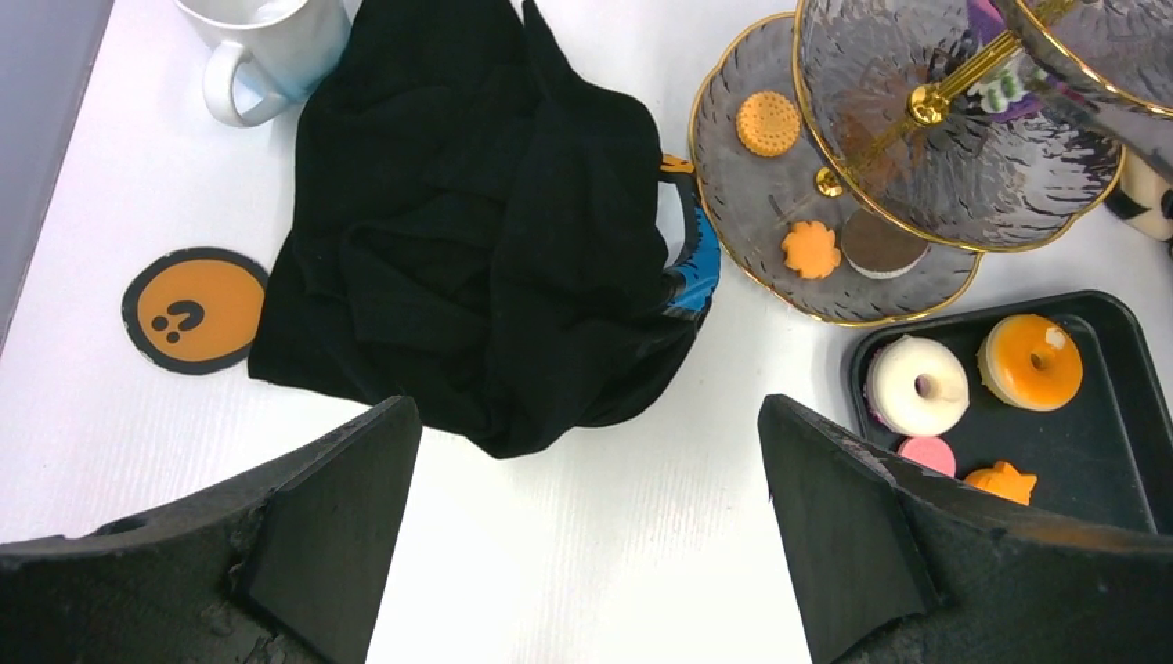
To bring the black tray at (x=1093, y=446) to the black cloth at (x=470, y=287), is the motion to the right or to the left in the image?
Left.
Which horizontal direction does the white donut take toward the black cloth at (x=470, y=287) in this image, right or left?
Left.
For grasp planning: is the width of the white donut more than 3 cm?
Yep.
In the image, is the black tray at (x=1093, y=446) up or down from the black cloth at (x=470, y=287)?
Down.
